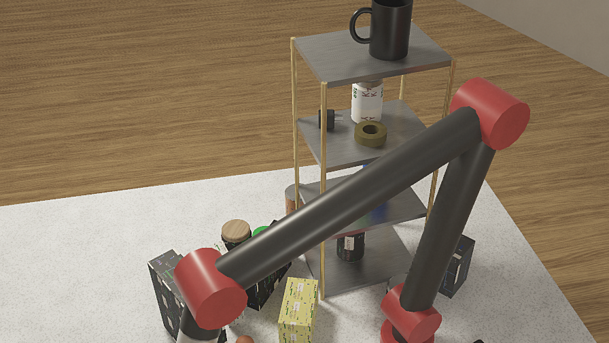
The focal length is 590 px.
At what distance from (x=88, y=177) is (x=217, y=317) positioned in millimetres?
2111

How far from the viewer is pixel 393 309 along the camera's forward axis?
3.708 ft

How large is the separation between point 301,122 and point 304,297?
14.21 inches

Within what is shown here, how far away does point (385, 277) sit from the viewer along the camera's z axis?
1332 millimetres

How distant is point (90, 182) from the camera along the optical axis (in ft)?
8.95

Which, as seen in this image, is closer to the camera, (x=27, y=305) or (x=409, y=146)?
(x=409, y=146)

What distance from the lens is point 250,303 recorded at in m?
1.27

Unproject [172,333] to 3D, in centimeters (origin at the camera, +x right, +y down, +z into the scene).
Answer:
(-27.1, 33.4, 120.6)

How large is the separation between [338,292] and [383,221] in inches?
8.15

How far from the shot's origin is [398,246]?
140.6 cm

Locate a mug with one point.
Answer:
(386, 28)

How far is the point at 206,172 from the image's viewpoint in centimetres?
277.2

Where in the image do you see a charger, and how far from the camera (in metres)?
(331, 118), 1.146 metres

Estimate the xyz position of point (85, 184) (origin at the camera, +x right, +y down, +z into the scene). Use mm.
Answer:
(-1013, 61, 2714)

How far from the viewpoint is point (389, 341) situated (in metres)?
1.17

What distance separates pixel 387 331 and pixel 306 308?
170mm

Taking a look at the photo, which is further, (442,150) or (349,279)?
(349,279)

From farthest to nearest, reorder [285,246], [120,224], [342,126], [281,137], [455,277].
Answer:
[281,137] → [120,224] → [455,277] → [342,126] → [285,246]

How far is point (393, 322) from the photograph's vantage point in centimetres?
113.9

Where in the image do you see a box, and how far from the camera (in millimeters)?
[298,311], 1182 millimeters
